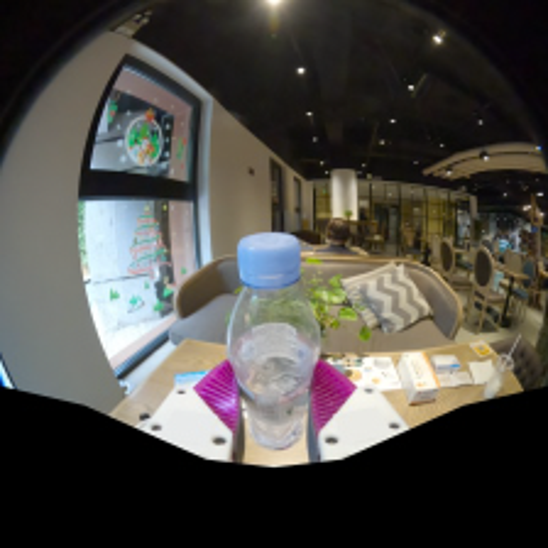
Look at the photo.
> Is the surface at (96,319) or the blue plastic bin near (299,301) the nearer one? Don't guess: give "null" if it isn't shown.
null
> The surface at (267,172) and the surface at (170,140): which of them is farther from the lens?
the surface at (267,172)
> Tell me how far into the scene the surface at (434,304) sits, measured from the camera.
1095 mm
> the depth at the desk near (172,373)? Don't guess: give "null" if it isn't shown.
498 mm
